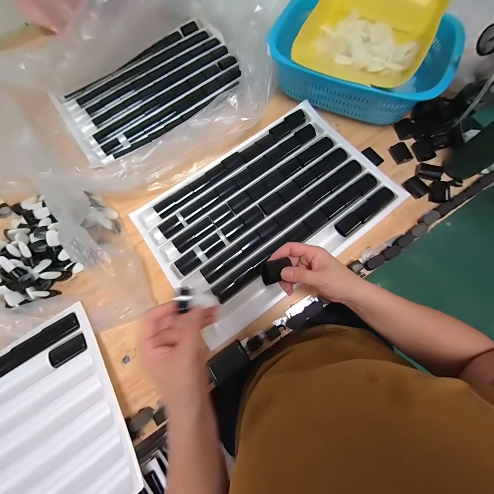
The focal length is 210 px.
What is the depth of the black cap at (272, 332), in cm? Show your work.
Edges: (265, 336), (279, 327)
Real size ≈ 3.1 cm
Size in the image = sqrt((279 - 265)^2 + (336 - 327)^2) = 17 px
Distance = focal length * real size / size in the image = 210 * 3.1 / 17 = 38.3 cm
